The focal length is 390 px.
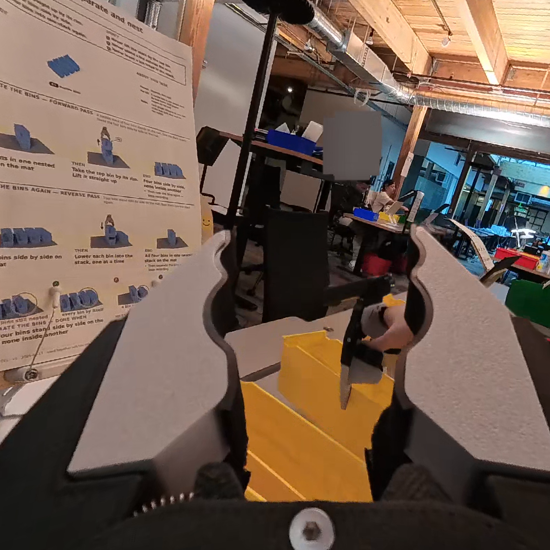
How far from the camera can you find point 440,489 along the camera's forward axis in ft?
0.215

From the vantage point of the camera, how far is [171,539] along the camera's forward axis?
2.08 inches

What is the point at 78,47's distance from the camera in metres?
0.481

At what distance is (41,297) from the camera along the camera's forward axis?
45.5cm

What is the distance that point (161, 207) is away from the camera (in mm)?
565

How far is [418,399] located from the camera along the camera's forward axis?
0.227ft

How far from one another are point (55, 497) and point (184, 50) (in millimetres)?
665

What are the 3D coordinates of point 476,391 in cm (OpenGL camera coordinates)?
(3.9, -2.2, -6.9)

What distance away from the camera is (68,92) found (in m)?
0.470

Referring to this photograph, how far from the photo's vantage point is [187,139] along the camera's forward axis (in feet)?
1.973

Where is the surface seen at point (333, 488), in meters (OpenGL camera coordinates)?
(0.078, -0.264, -0.482)

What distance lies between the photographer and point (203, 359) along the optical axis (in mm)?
84

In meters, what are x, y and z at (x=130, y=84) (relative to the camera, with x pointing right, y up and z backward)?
(-0.184, 0.253, -0.532)
